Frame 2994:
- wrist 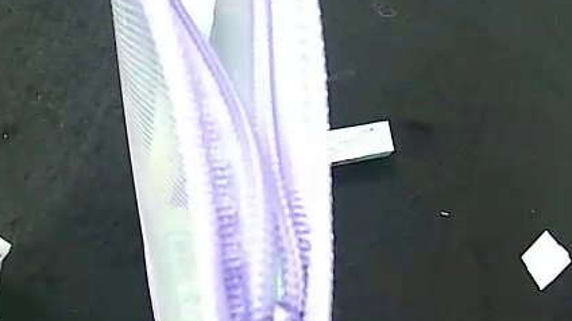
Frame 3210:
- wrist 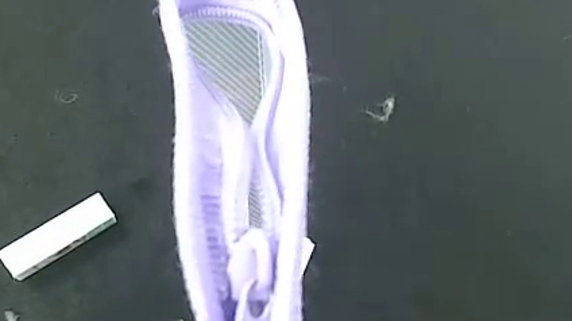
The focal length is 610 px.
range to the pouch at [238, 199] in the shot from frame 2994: 4.3 inches
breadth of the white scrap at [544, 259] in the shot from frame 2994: 0.9 inches
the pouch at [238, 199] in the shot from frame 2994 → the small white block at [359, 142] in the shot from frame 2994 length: 7.9 inches
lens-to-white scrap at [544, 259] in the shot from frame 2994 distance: 12.5 inches
